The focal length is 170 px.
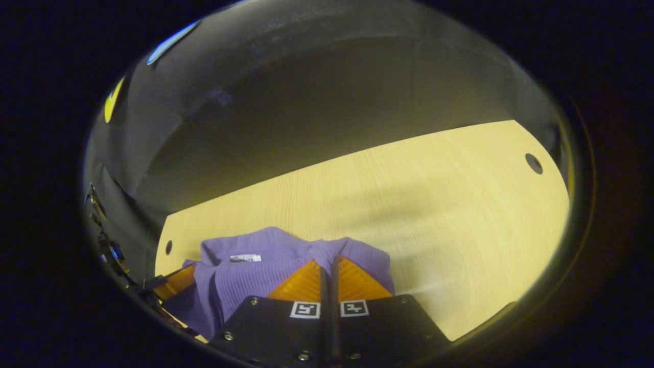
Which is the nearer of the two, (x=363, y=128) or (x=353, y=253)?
(x=353, y=253)

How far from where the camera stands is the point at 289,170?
0.965 ft

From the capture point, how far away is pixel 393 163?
233 mm

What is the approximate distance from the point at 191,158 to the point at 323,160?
0.877 feet

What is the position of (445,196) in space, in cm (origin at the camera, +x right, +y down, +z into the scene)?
(15.0, 1.1, 17.0)

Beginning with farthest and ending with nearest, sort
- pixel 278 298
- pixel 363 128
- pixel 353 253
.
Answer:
1. pixel 363 128
2. pixel 353 253
3. pixel 278 298

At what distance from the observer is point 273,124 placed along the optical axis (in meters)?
0.21

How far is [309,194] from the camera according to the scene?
245 mm

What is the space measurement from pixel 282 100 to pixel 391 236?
0.23 meters

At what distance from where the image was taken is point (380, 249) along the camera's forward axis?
0.527ft

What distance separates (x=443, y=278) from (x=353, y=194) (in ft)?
0.55

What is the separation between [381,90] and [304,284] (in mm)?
257

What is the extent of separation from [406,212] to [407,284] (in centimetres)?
9.5

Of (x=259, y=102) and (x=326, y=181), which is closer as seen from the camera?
(x=259, y=102)

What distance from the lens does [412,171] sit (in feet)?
0.69

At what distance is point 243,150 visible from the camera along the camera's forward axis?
244 millimetres

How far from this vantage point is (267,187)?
29.1 centimetres

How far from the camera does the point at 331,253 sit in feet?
0.43

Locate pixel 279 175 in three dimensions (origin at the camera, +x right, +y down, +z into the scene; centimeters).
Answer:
(-9.2, -2.7, 30.1)

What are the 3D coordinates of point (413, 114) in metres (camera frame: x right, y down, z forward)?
(0.138, -0.134, 0.213)

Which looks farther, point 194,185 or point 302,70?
point 194,185

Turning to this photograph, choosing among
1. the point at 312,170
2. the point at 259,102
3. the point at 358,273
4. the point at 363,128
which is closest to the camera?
the point at 358,273

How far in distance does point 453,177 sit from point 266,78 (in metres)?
0.29
